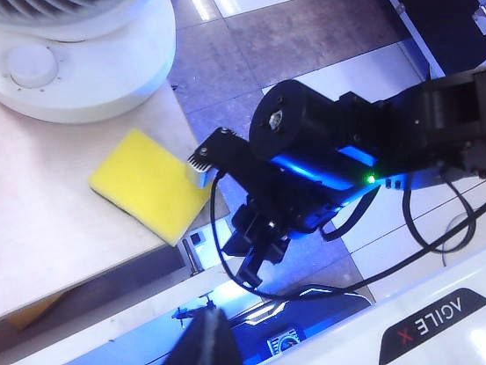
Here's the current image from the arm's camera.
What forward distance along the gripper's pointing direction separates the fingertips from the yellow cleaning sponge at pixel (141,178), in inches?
9.8 in
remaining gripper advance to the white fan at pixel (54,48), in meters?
0.316 m
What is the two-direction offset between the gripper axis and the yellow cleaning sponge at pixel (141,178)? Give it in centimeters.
Left: 9.4 cm and down: 12.0 cm
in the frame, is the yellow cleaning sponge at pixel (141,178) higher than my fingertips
Yes
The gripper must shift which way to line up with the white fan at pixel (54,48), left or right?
Left
